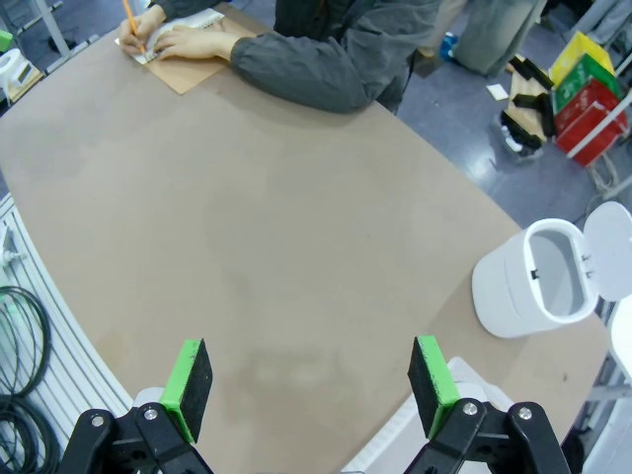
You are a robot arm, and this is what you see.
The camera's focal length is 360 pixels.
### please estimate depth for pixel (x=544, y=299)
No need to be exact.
Roughly 0.46 m from the viewpoint.

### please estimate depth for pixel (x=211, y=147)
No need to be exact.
Roughly 0.53 m from the viewpoint.

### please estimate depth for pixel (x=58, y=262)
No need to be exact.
Roughly 0.44 m from the viewpoint.

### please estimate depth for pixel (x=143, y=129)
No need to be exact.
Roughly 0.53 m from the viewpoint.

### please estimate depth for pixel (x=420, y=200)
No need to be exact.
Roughly 0.53 m from the viewpoint.

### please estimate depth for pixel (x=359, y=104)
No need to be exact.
Roughly 0.55 m from the viewpoint.

